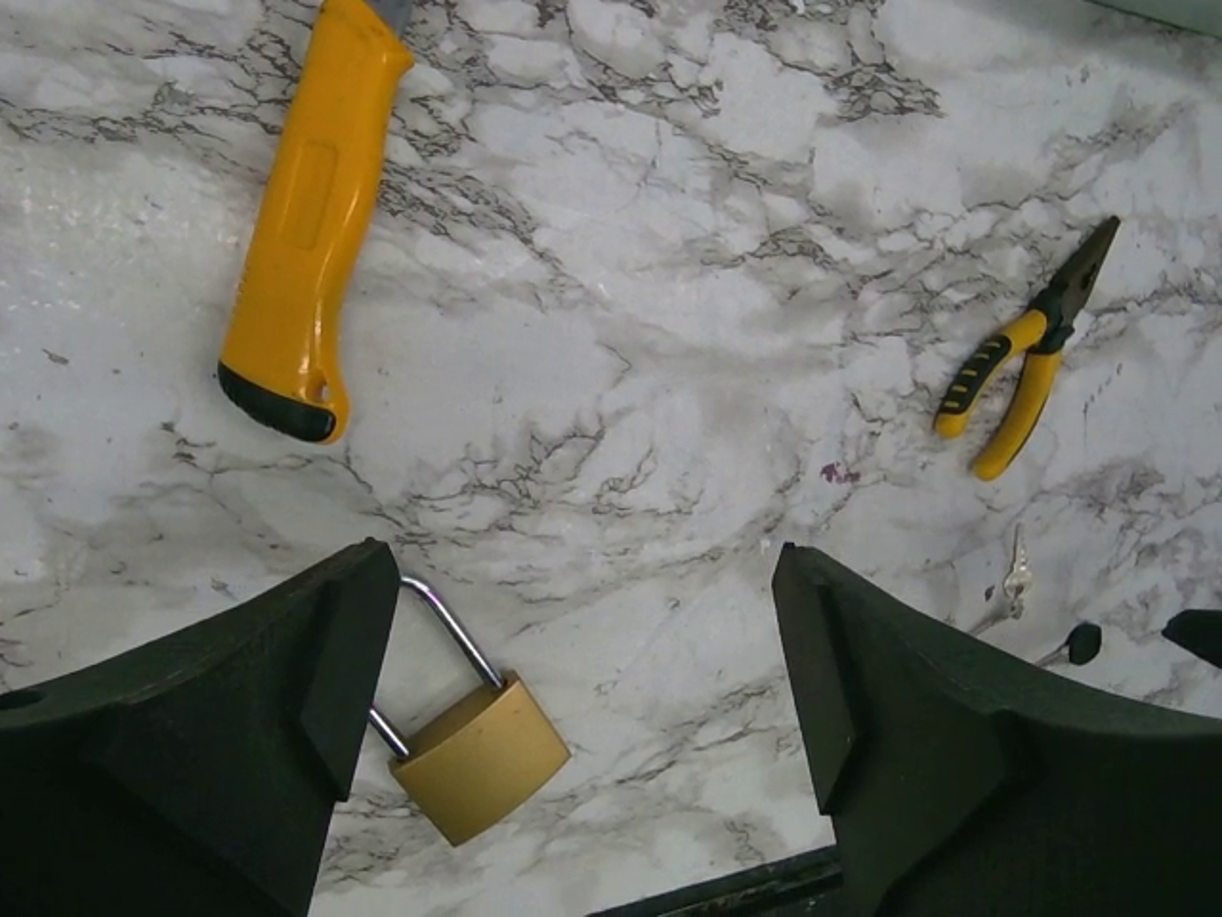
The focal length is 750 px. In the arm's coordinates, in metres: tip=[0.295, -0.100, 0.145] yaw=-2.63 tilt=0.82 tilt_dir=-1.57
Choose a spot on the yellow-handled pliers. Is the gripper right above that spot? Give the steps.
Yellow-handled pliers: pixel (1037, 335)
Spot straight below the gripper: (426, 461)
Offset right in the picture ≈ 0.305 m
Offset up in the picture ≈ 0.042 m
Picture right, in the arm's axes = (cos(yaw), sin(yaw)) = (cos(-2.63), sin(-2.63)) = (-0.872, -0.490)
Picture up, in the arm's axes = (-sin(yaw), cos(yaw)) = (0.490, -0.872)
Move = offset right × picture right + offset up × picture up = 0.305 × (-0.872, -0.490) + 0.042 × (0.490, -0.872) = (-0.245, -0.186) m
New position = tip + move = (0.295, -0.100) + (-0.245, -0.186) = (0.050, -0.286) m
Distance to move = √((-0.245)² + (-0.186)²) = 0.308 m
Lined up (within 0.02 m)? 0.308 ≥ 0.02, so no
